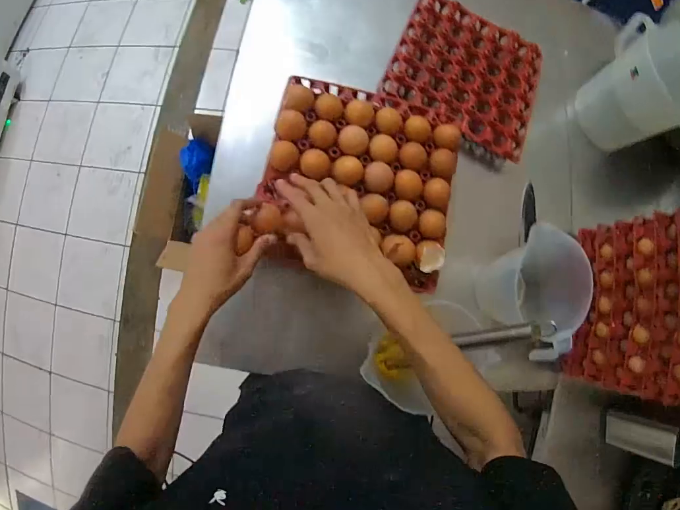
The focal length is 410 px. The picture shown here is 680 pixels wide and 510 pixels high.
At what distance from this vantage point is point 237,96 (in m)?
0.671

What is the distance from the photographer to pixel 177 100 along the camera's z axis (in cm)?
142.6

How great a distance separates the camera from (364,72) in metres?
0.712

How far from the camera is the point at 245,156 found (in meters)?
0.664

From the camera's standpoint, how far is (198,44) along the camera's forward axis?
4.802ft

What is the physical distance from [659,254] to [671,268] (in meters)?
0.032

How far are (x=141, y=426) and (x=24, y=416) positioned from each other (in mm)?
1572

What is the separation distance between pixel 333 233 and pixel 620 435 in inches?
28.65

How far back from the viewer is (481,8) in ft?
5.418

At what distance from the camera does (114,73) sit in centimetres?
138.2

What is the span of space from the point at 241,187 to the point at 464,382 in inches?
18.40

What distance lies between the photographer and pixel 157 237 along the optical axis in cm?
121.0

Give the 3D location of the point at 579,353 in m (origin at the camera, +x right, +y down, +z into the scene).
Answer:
(0.457, 0.196, 0.666)

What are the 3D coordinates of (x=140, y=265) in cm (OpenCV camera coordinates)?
(-66.8, 4.6, 125.5)

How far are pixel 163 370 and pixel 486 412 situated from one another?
33.0 cm

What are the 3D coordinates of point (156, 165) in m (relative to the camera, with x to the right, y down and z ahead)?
(-0.616, -0.294, 1.249)

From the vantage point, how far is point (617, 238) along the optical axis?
1.901 feet

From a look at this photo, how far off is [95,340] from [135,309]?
283 mm
